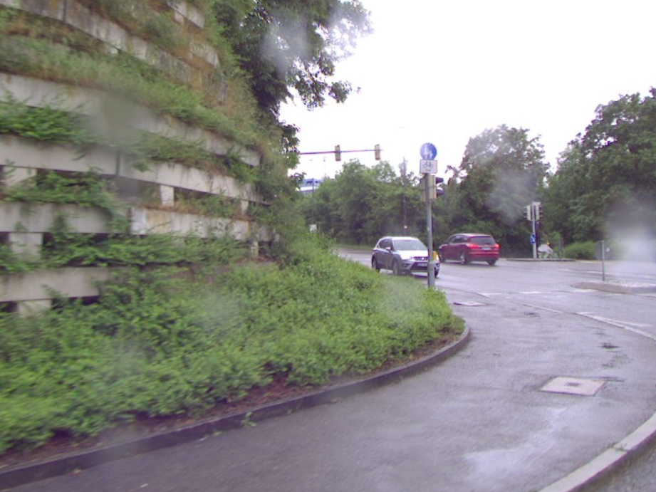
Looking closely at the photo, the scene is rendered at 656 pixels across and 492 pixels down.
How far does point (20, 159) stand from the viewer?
249 inches

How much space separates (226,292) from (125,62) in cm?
278

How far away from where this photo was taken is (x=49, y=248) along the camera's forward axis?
6.39m

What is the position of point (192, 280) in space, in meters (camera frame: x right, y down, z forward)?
(-1.40, 0.35, 7.24)

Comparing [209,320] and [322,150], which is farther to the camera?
[322,150]

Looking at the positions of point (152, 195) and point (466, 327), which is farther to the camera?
point (466, 327)

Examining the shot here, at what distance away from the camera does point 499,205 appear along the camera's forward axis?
5884cm

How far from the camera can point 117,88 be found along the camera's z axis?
734 cm

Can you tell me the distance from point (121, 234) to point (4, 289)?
144 cm

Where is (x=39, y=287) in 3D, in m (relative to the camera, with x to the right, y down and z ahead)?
(-2.56, 0.35, 6.13)

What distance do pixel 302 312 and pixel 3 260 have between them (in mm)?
3547

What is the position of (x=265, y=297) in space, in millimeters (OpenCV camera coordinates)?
(-712, 562, 7934)

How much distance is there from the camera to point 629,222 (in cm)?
5538

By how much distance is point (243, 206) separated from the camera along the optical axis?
33.8ft

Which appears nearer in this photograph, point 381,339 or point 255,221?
point 381,339

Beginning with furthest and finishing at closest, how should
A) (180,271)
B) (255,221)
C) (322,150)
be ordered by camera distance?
(322,150) → (255,221) → (180,271)

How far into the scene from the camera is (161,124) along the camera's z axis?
8173mm

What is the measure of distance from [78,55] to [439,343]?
5.45 metres

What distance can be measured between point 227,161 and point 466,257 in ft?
96.5

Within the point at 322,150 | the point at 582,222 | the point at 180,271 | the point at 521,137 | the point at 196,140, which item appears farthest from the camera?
the point at 521,137

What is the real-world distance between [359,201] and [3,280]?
64046 millimetres

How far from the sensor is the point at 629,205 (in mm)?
54237

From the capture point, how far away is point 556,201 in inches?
2496
